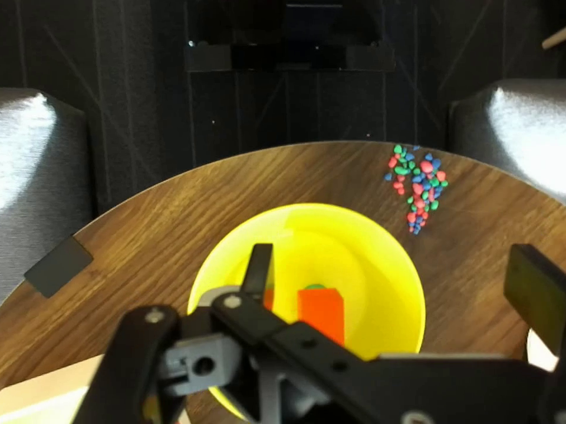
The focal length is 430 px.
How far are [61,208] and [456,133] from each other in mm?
1061

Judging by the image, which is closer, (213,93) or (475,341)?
(475,341)

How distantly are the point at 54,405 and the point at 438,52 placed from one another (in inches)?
54.59

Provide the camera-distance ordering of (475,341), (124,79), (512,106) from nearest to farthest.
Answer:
(475,341), (512,106), (124,79)

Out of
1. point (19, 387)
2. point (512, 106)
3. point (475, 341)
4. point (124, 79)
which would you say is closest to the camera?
point (19, 387)

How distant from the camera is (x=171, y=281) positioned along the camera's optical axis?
373 mm

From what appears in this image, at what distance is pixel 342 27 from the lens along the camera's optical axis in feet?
4.362

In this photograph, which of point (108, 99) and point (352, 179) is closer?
point (352, 179)

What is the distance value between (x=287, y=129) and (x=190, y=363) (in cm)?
127.4

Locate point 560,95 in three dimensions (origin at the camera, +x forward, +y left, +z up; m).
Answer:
(1.051, -0.698, 0.293)

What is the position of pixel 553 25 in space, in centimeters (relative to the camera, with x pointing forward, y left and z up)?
(136.0, -87.8, 60.9)

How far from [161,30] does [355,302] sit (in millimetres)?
1204

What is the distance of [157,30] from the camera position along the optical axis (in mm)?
1315

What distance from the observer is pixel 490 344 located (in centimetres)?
39.8

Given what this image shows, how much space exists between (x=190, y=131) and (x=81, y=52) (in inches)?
15.14

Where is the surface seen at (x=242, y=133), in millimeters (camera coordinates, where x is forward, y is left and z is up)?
(1347, 125, 242)

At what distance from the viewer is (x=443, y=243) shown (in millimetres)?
385

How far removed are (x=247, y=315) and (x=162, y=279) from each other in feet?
0.917

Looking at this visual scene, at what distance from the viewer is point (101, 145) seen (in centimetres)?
133.6

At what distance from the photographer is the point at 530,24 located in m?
1.357

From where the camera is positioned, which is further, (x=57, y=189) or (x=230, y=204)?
(x=57, y=189)

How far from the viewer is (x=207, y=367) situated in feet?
0.381

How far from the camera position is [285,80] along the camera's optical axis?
1340 millimetres
